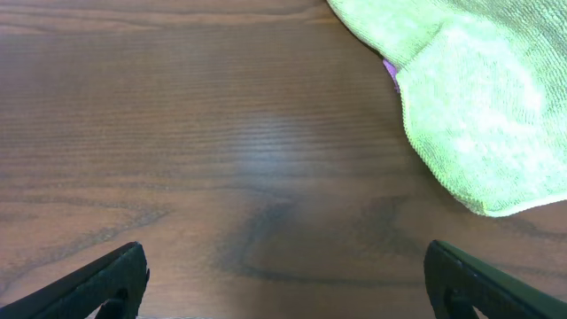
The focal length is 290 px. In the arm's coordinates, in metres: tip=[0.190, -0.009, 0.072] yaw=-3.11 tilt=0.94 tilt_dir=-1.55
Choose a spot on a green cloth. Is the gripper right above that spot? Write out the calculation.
Green cloth: pixel (475, 51)
Where the gripper would land: (279, 288)
Error right in the picture: about 0.144 m
Error up in the picture: about 0.158 m
Picture right, in the arm's axes = (cos(yaw), sin(yaw)) = (cos(-3.11), sin(-3.11)) = (-1.000, -0.032)
Picture up, in the arm's axes = (-sin(yaw), cos(yaw)) = (0.032, -1.000)
Move = error right * picture right + error up * picture up = 0.144 * (-1.000, -0.032) + 0.158 * (0.032, -1.000) = (-0.139, -0.163) m
New position = tip + move = (0.190, -0.009) + (-0.139, -0.163) = (0.051, -0.172) m
Length of the move = sqrt((-0.139)^2 + (-0.163)^2) = 0.214 m
Lined up (within 0.02 m)? 0.214 >= 0.02, so no
